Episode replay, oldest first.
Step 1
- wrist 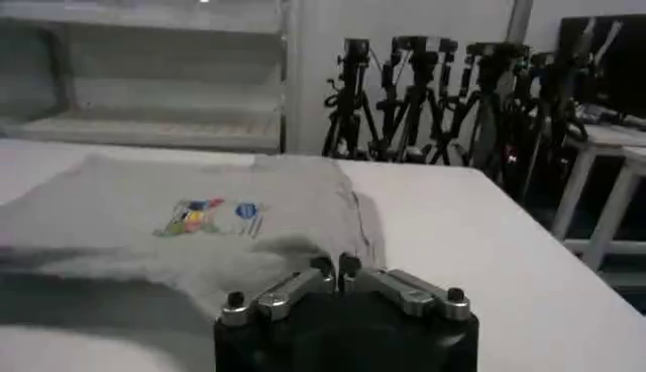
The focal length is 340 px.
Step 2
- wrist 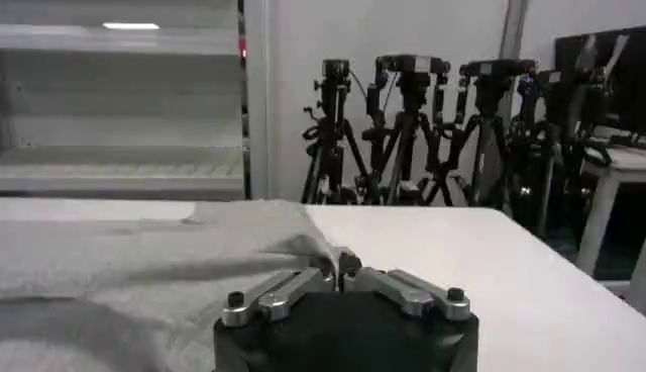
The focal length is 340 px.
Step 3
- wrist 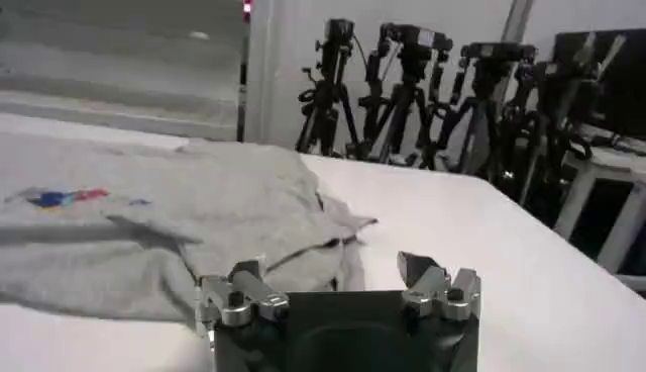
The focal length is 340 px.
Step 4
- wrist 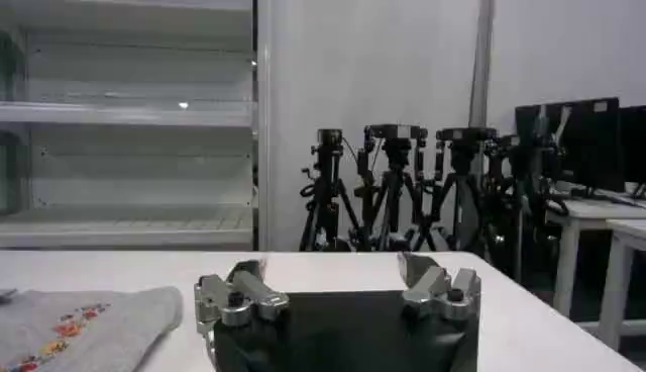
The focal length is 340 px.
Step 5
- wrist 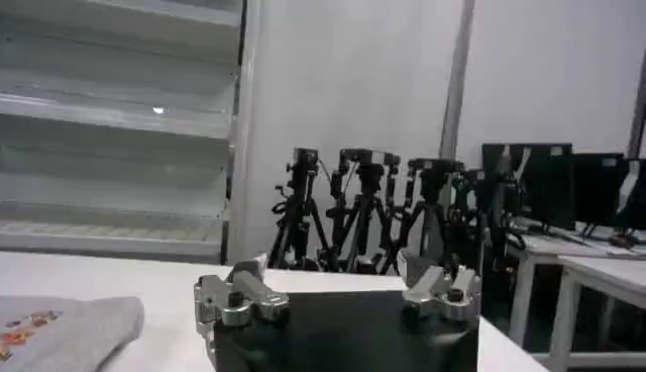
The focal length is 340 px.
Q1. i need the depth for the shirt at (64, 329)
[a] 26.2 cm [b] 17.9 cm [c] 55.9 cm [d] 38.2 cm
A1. [d] 38.2 cm

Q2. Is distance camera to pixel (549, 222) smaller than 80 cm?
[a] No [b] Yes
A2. [a] No

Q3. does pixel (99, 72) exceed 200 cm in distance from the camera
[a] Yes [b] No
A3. [b] No

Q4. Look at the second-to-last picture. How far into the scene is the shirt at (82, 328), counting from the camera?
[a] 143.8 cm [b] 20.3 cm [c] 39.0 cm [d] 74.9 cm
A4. [c] 39.0 cm

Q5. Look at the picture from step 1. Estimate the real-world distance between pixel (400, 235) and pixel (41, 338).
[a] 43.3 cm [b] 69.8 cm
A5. [a] 43.3 cm

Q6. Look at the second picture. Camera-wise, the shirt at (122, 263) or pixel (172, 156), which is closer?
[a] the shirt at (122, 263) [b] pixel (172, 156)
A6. [a] the shirt at (122, 263)

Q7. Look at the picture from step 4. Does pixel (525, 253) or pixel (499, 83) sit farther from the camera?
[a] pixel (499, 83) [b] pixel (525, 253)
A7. [a] pixel (499, 83)

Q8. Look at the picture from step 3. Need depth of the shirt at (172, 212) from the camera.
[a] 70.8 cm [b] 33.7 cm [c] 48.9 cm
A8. [b] 33.7 cm

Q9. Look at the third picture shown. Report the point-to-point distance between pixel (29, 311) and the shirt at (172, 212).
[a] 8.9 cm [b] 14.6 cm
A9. [b] 14.6 cm

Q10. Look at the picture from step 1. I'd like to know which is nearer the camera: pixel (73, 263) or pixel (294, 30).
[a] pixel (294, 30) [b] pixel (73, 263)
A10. [b] pixel (73, 263)

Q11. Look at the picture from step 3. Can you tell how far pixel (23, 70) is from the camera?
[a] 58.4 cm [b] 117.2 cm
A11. [b] 117.2 cm

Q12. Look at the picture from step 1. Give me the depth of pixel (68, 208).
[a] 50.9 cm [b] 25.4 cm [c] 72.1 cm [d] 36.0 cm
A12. [a] 50.9 cm

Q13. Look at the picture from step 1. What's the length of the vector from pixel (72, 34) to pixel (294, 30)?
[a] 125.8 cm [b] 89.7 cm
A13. [b] 89.7 cm

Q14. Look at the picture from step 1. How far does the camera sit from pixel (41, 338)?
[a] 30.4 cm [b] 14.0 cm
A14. [a] 30.4 cm

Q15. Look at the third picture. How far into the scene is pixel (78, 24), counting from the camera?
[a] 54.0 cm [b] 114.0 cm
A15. [b] 114.0 cm

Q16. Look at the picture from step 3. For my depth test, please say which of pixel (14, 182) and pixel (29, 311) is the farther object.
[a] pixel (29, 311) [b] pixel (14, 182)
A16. [b] pixel (14, 182)

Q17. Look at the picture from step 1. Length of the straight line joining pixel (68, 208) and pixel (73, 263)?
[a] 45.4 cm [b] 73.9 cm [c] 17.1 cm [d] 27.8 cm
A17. [c] 17.1 cm

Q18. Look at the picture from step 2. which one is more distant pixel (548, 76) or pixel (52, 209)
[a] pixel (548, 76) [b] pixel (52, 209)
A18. [a] pixel (548, 76)

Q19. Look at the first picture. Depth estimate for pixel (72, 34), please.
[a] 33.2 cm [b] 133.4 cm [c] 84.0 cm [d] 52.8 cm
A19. [b] 133.4 cm

